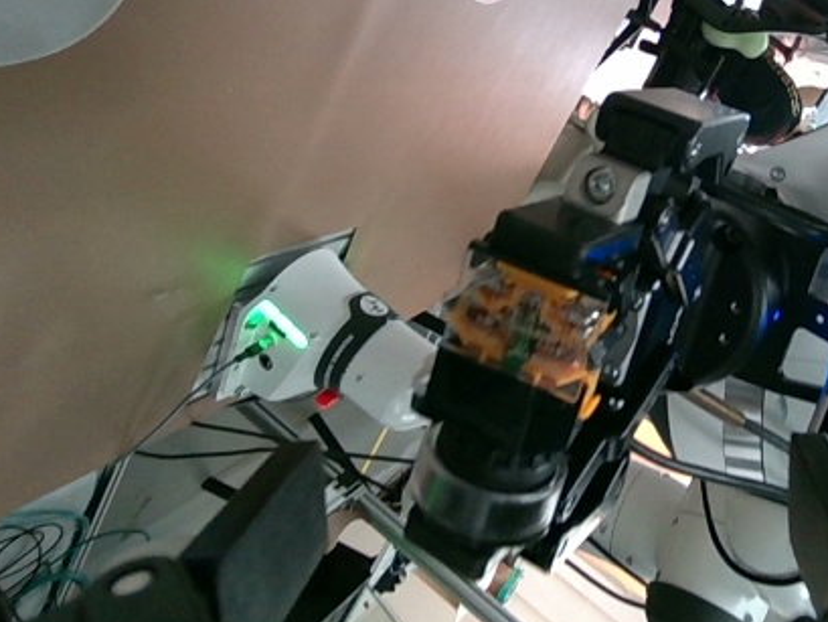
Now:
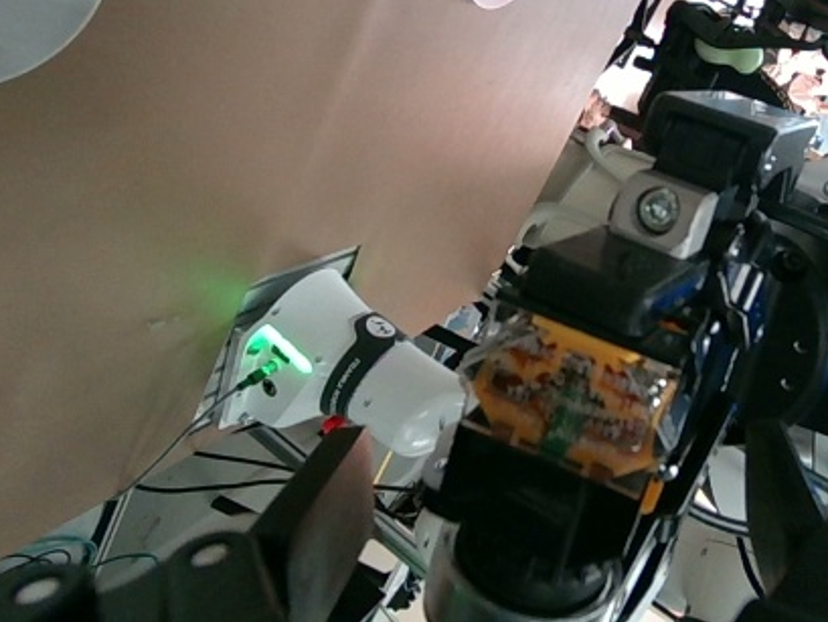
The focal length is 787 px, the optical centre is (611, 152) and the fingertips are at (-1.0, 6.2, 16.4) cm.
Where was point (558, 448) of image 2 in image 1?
[516, 364]
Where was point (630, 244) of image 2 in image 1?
[579, 211]
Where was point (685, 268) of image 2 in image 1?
[620, 230]
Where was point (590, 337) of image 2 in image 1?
[540, 278]
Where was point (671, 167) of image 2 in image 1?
[615, 150]
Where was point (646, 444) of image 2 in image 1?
[582, 361]
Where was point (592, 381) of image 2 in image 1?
[541, 312]
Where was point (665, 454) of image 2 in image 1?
[597, 372]
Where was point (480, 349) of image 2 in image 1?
[457, 290]
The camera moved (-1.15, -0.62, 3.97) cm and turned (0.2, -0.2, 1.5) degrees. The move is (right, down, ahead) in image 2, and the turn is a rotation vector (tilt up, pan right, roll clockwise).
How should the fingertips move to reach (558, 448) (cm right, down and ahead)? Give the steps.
Match in image 1: (516, 364)
Lens distortion: small
With the camera's turn undone = (516, 364) rotated by (-0.2, 0.2, -1.5) degrees = (524, 369)
Parallax in y = 369 − 448 = -79 px
Pixels from centre = 369 − 152 = 217 px
Depth = (focal length × move down − pixels from centre × move ahead) ÷ parallax = (787 × (-0.62) − 217 × 3.97) ÷ (-79) = (-487.94 − 861.49) ÷ (-79) = -1349.43 ÷ (-79) = 17.1 cm
Right of the camera = (x − centre x) × depth ÷ focal length = (558 − 611) × 17.1 ÷ 787 = -1.2 cm
Down from the camera = (y − centre y) × depth ÷ focal length = (448 − 152) × 17.1 ÷ 787 = 6.4 cm
From the fingertips = (right, down, depth) − fingertips = (-1.2, 6.4, 17.1) − (-1.0, 6.2, 16.4) = (-0.2, 0.2, 0.7) cm
Would the fingertips close on that exact spot? maybe
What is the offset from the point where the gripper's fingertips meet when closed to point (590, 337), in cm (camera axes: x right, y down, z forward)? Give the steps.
Match in image 1: (540, 278)
Lens distortion: small
With the camera's turn undone = (540, 278) rotated by (-0.2, 0.2, -1.5) degrees = (546, 283)
Parallax in y = 283 − 337 = -54 px
Pixels from centre = 283 − 152 = 131 px
Depth = (focal length × move down − pixels from centre × move ahead) ÷ parallax = (787 × (-0.62) − 131 × 3.97) ÷ (-54) = (-487.94 − 520.07) ÷ (-54) = -1008.01 ÷ (-54) = 18.7 cm
Right of the camera = (x − centre x) × depth ÷ focal length = (590 − 611) × 18.7 ÷ 787 = -0.5 cm
Down from the camera = (y − centre y) × depth ÷ focal length = (337 − 152) × 18.7 ÷ 787 = 4.4 cm
From the fingertips = (right, down, depth) − fingertips = (-0.5, 4.4, 18.7) − (-1.0, 6.2, 16.4) = (0.5, -1.8, 2.3) cm
Would the fingertips close on that exact spot? no
